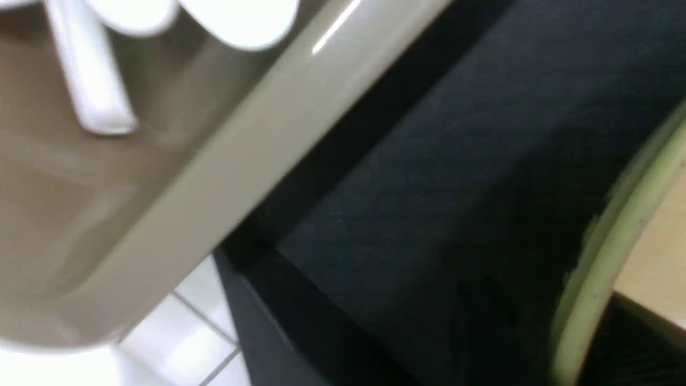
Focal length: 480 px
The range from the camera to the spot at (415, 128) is 17.3 centimetres.
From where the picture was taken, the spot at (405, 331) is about 19.4 centimetres away.
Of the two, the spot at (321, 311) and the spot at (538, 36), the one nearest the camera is the spot at (538, 36).
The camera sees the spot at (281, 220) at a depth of 18.8 centimetres.
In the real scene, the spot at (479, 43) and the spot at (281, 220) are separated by 9.6 centimetres, point to point.
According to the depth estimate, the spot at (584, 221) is 17.5 centimetres from the camera.
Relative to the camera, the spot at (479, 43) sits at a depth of 16.4 centimetres.
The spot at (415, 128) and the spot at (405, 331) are 8.1 centimetres apart.
